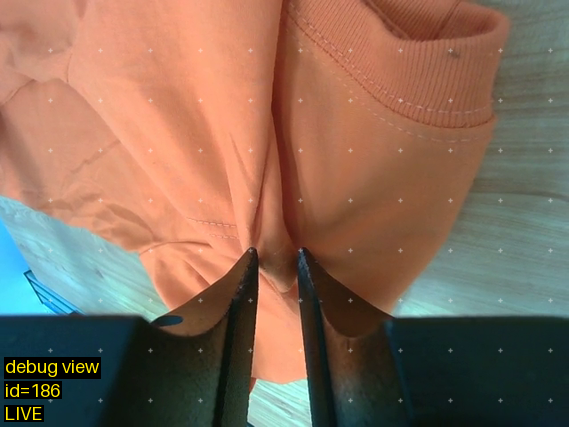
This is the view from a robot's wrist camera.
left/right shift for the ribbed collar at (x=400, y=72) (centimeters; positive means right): 3.2
